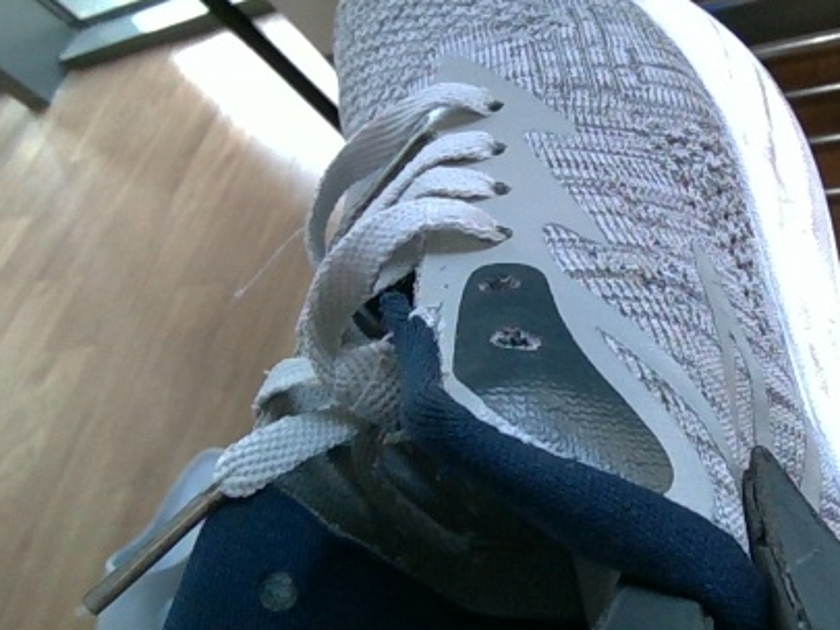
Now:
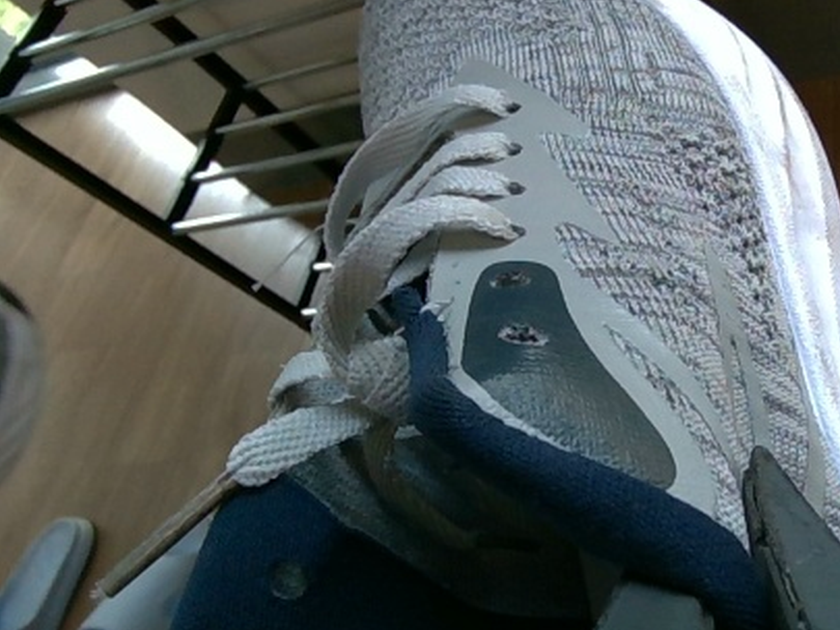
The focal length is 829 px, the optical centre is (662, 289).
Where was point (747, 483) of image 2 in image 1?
on the gripper
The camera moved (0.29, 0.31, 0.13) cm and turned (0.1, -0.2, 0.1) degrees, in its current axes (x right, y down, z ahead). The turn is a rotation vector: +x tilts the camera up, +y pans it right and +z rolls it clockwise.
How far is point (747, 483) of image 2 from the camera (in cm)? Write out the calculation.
In image 1: it moves with the camera, so can't triangulate
Depth ≈ 8.7 cm
